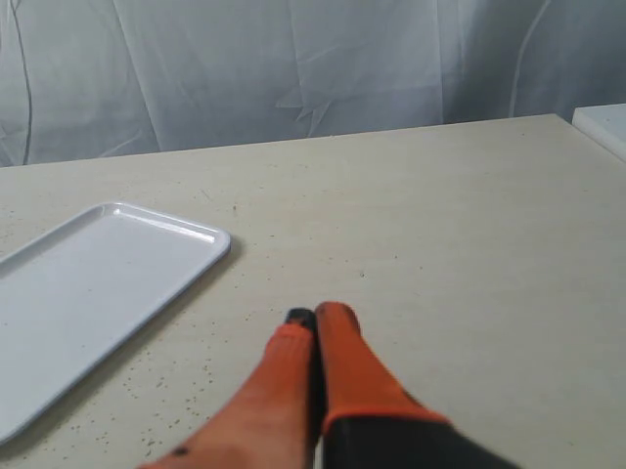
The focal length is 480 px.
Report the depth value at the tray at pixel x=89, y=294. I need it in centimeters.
40.4cm
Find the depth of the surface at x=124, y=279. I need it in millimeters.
418mm
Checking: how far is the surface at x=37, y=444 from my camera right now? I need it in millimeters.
293mm
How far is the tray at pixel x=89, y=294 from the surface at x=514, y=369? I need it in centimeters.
33.1cm
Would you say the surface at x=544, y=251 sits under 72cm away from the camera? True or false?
true
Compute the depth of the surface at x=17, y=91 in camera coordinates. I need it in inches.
27.6in
